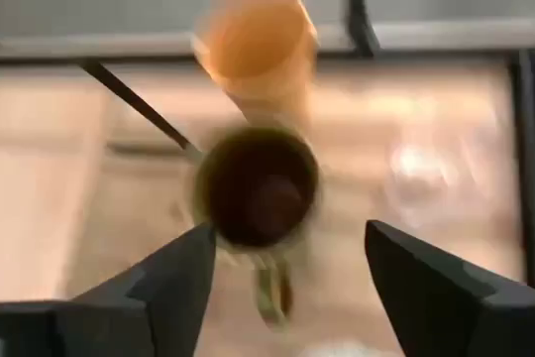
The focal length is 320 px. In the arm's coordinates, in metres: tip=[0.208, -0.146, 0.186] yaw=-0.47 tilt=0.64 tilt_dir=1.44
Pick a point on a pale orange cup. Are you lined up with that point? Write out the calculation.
Pale orange cup: pixel (256, 39)
Where the gripper would land, going straight down: (327, 248)
Error right in the picture ~ -0.043 m
Error up in the picture ~ 0.159 m
Picture right, in the arm's axes = (cos(yaw), sin(yaw)) = (cos(-0.47), sin(-0.47)) = (0.892, -0.453)
Picture up, in the arm's axes = (-sin(yaw), cos(yaw)) = (0.453, 0.892)
Move = error right * picture right + error up * picture up = -0.043 * (0.892, -0.453) + 0.159 * (0.453, 0.892) = (0.034, 0.161) m
Goal = tip + move = (0.208, -0.146) + (0.034, 0.161) = (0.242, 0.015) m
Length of the move = sqrt(0.034**2 + 0.161**2) = 0.165 m
Lined up (within 0.02 m)? 0.165 >= 0.02, so no
